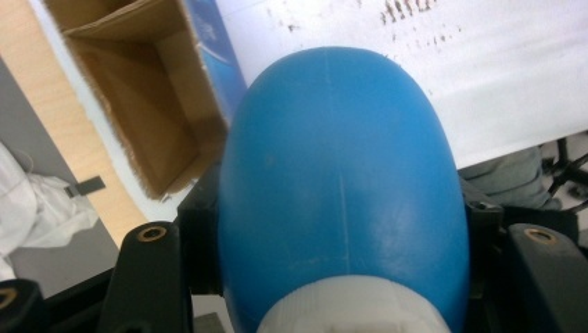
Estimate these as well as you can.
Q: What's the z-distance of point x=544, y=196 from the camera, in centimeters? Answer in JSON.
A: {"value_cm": 54.6}
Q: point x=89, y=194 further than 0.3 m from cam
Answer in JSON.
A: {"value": true}
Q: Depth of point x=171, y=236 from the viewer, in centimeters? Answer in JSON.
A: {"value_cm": 7.0}
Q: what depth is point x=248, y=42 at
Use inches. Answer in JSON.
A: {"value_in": 15.2}
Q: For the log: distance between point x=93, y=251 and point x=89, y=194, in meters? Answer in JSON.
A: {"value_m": 0.967}
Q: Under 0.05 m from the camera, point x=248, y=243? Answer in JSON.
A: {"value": false}
